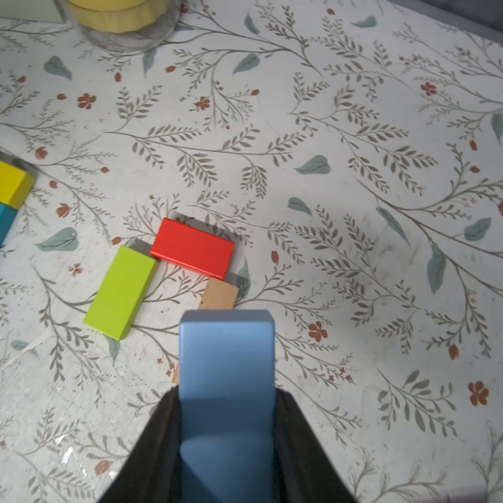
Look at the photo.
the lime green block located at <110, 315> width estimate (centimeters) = 3
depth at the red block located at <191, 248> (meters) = 0.22
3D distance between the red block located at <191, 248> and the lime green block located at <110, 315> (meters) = 0.07
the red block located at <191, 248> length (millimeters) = 59
